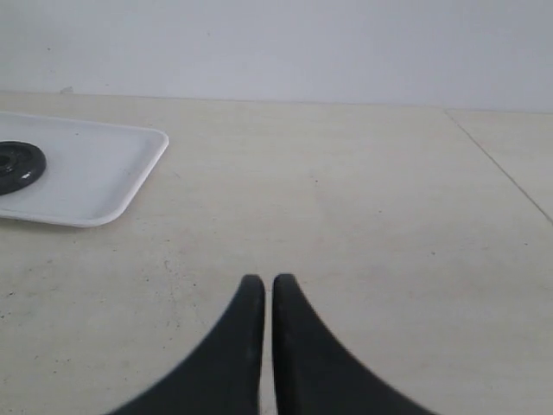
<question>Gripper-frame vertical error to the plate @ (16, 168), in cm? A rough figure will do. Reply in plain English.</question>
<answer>Move the gripper 6 cm down.</answer>
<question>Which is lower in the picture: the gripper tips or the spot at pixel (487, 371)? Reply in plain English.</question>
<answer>The spot at pixel (487, 371) is lower in the picture.</answer>
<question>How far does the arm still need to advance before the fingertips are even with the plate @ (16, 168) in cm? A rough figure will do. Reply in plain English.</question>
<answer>About 32 cm, forward only.</answer>
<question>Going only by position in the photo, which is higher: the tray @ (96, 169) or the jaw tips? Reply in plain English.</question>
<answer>The tray @ (96, 169) is higher in the photo.</answer>
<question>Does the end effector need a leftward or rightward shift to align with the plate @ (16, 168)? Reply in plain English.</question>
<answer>left</answer>
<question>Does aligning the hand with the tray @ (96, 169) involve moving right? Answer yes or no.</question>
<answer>no</answer>
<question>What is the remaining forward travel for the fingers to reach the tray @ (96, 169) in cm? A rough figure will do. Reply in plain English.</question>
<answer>35 cm forward.</answer>
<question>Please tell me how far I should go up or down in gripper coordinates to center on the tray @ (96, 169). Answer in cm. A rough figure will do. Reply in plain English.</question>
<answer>Move the gripper 7 cm down.</answer>
